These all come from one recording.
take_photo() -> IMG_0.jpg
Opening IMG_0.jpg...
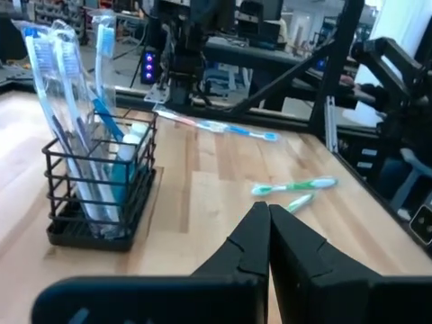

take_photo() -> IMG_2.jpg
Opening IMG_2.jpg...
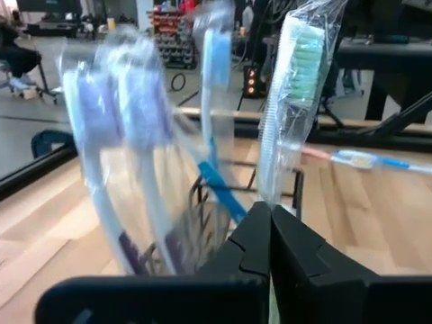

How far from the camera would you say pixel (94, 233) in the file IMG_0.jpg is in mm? 311 mm
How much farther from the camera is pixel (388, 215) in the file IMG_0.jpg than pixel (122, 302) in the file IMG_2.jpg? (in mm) 421 mm
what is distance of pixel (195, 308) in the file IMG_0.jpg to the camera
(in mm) 36 mm
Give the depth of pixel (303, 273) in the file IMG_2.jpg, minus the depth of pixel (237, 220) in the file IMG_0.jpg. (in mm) -326 mm
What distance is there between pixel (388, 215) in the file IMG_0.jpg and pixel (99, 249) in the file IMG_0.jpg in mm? 433 mm
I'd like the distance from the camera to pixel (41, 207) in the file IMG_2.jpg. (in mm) 382 mm
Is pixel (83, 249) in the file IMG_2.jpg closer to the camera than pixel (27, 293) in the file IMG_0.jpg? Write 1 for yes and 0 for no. 0
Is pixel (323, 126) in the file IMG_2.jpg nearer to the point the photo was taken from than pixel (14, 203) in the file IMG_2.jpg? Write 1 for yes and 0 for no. 0
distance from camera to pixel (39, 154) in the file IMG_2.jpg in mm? 507 mm
